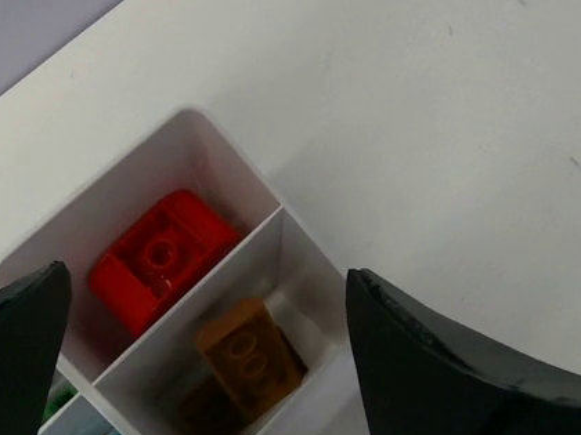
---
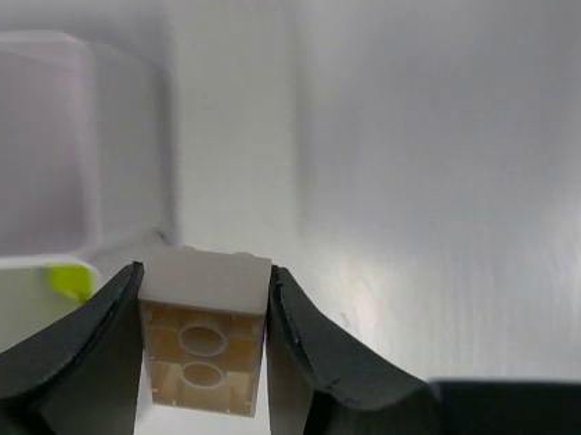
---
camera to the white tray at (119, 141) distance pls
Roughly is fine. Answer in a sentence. The range from the camera to the white tray at (119, 141) is 23 cm.
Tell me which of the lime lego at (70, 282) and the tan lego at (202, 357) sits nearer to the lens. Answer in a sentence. Checking the lime lego at (70, 282) against the tan lego at (202, 357), the one with less depth is the tan lego.
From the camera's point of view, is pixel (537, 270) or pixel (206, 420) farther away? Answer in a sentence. Of the pair pixel (206, 420) and pixel (537, 270), the one farther out is pixel (206, 420).
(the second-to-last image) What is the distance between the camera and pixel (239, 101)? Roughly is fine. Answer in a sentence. Along the camera's viewing axis, pixel (239, 101) is 35 cm out.
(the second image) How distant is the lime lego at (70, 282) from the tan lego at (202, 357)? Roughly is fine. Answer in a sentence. Measured point to point, the tan lego at (202, 357) and the lime lego at (70, 282) are 15 cm apart.
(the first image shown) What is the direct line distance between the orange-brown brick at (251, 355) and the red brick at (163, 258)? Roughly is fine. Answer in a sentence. The segment joining the orange-brown brick at (251, 355) and the red brick at (163, 258) has a length of 6 cm.
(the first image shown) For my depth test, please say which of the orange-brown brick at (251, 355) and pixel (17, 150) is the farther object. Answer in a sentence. Comparing the orange-brown brick at (251, 355) with pixel (17, 150), the object at greater depth is pixel (17, 150).
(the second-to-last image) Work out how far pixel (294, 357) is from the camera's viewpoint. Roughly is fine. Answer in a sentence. The camera depth at pixel (294, 357) is 29 cm.
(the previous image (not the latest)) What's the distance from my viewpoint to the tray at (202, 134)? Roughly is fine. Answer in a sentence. The distance between the lens and the tray at (202, 134) is 21 cm.
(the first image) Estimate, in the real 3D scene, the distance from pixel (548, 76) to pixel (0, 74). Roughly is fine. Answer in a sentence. The real-world distance between pixel (548, 76) and pixel (0, 74) is approximately 35 cm.
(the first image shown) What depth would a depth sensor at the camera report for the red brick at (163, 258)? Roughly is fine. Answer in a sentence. From the look of it, the red brick at (163, 258) is 22 cm from the camera.
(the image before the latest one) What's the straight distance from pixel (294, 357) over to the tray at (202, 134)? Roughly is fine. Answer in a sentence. The straight-line distance between pixel (294, 357) and the tray at (202, 134) is 14 cm.
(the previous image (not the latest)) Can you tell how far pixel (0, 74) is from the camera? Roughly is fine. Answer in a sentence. The distance from the camera to pixel (0, 74) comes out to 34 cm.
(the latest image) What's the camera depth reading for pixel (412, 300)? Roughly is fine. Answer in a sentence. The distance from the camera to pixel (412, 300) is 27 cm.
